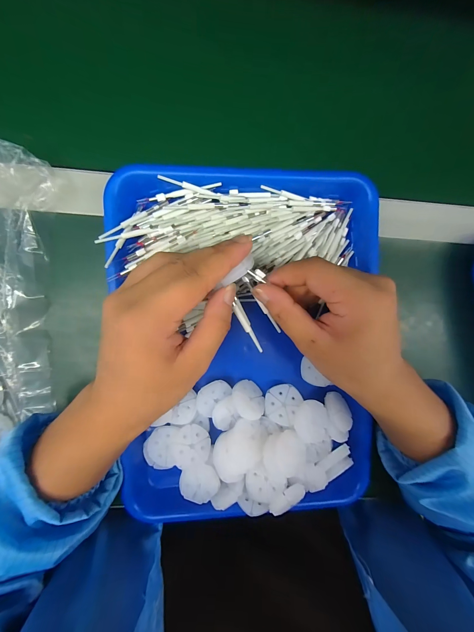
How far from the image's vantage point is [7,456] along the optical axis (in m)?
0.187

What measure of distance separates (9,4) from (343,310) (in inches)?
27.57

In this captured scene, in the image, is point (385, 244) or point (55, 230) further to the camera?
point (385, 244)

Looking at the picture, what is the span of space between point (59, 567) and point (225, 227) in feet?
1.074

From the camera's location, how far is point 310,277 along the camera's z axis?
18.0 cm

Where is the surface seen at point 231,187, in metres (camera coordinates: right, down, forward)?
(-0.005, -0.120, 0.241)

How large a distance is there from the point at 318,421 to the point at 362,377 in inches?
3.19

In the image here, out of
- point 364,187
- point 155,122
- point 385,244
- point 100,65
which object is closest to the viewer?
point 364,187

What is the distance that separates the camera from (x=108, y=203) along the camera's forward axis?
222mm

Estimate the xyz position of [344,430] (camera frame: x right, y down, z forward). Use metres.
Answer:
(0.106, 0.114, 0.257)

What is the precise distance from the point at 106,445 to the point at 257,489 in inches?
5.78

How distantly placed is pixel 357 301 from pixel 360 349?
1.42 inches

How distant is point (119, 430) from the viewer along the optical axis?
183 millimetres

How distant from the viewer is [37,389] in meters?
0.252

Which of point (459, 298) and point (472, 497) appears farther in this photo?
point (459, 298)

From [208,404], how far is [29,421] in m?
0.149

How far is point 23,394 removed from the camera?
247 mm

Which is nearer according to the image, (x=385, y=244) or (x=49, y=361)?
(x=49, y=361)

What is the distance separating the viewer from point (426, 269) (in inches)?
11.40

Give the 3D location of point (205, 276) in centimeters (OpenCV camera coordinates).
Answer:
(-2.0, -2.4, 15.9)

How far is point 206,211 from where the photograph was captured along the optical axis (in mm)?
234

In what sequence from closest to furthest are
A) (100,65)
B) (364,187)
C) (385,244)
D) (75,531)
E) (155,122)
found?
1. (75,531)
2. (364,187)
3. (385,244)
4. (100,65)
5. (155,122)

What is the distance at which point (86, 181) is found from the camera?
9.92 inches
